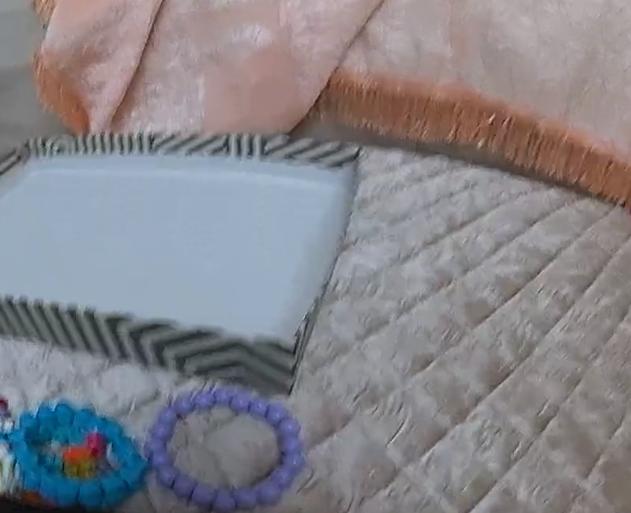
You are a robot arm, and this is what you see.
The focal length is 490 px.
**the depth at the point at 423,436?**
21.0 centimeters

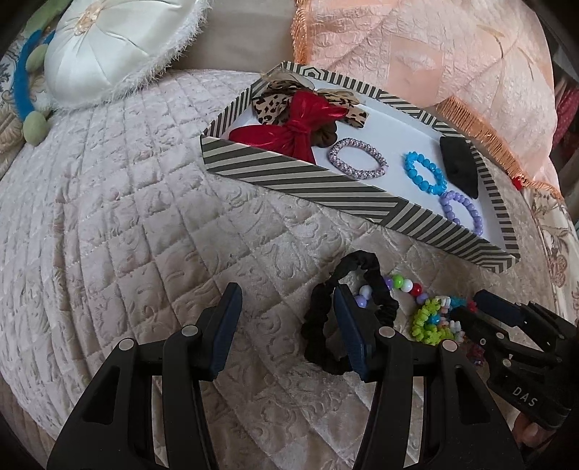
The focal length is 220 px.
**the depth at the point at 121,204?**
14.4 centimeters

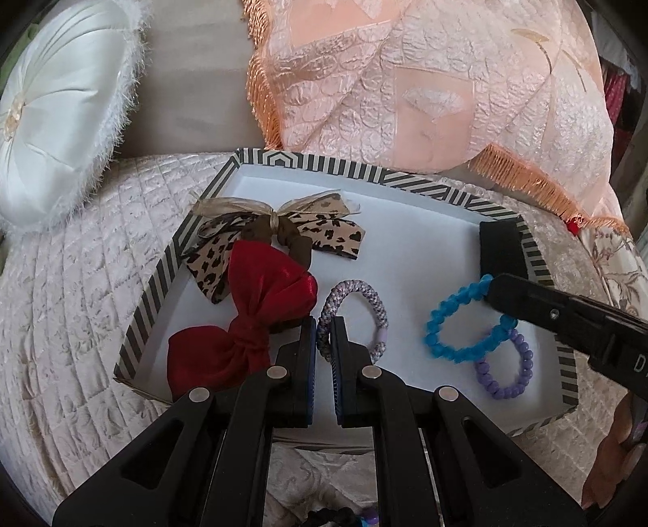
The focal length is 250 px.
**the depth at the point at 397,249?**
20.9 centimeters

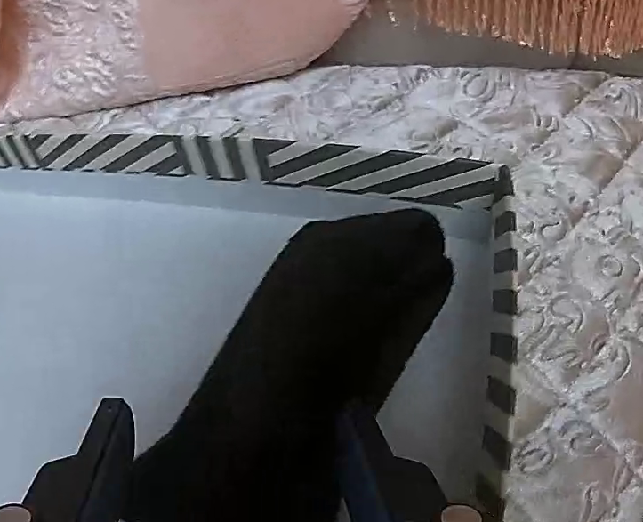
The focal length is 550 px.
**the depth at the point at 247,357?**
13.6 centimeters

